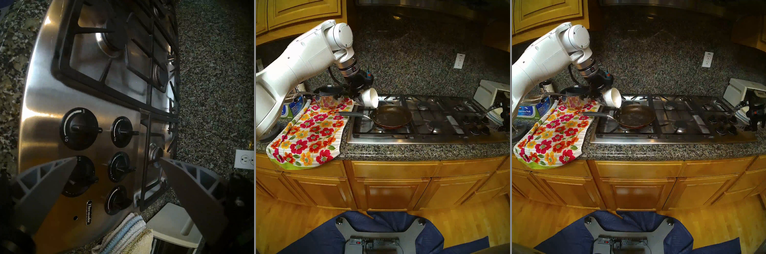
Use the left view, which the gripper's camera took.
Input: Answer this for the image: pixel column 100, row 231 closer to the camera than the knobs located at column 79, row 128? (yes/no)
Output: no
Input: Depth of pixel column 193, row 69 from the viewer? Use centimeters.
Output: around 53.3 cm
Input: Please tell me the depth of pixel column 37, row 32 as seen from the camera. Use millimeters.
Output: around 137 mm
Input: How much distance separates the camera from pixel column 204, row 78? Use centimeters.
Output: around 50.5 cm
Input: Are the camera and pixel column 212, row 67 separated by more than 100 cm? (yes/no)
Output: no
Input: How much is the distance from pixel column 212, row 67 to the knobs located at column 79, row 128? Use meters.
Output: around 0.585 m
